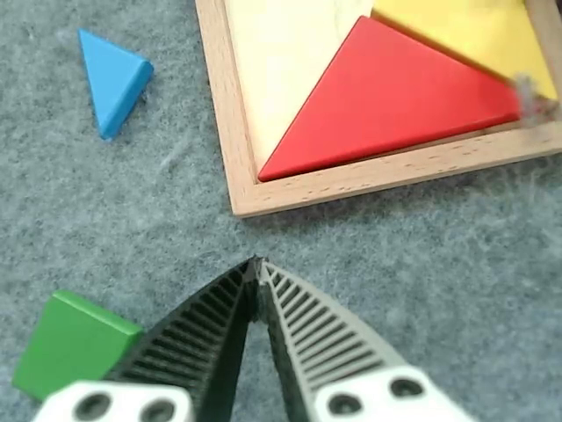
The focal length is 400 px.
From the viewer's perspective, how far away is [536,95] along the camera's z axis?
4.94 inches

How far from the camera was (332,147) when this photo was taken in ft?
0.436

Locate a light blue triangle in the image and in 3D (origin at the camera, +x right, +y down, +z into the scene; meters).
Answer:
[111, 80], at (-0.063, -0.050, 0.150)

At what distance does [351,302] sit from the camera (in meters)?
0.132

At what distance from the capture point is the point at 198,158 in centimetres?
14.9

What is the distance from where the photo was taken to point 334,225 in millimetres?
137

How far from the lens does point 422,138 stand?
0.422 feet

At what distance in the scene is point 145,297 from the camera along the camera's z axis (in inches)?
5.66

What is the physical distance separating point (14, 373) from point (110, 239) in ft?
0.178

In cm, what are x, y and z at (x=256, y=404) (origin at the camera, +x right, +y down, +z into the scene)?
(-0.8, 6.3, 13.2)

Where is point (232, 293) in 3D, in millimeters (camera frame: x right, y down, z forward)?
(-14, 23, 114)

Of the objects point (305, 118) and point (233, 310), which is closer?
point (233, 310)

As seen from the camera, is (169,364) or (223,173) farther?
(223,173)

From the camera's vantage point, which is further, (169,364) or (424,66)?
(424,66)

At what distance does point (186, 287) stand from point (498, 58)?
13.0cm

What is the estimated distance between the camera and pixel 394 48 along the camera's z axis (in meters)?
0.134

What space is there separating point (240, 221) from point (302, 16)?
0.080 metres

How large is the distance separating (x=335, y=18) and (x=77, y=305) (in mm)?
137
